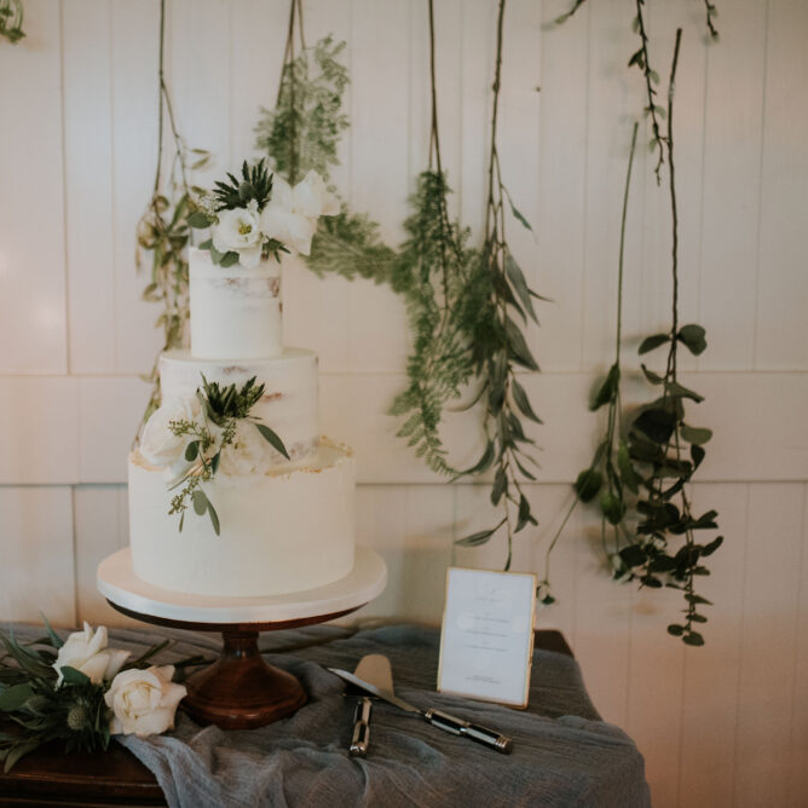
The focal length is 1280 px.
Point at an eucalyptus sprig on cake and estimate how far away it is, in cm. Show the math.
Position in the image: (209, 443)
Edges: (168, 486), (263, 396)
Size in pixels = √((263 - 168)² + (486 - 396)²) = 131 px
Physical size ≈ 13.6 cm
Depth = focal length · physical size / size in pixels = 1280 · 13.6 / 131 = 132.9 cm
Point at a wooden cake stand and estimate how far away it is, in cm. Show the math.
Position in the image: (238, 629)
Edges: (101, 593), (376, 595)
Size in pixels = √((376 - 101)² + (595 - 593)²) = 275 px
Physical size ≈ 30.3 cm
Depth = focal length · physical size / size in pixels = 1280 · 30.3 / 275 = 141.0 cm
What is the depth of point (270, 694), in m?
1.43
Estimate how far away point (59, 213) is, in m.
1.67
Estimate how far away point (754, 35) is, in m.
1.62
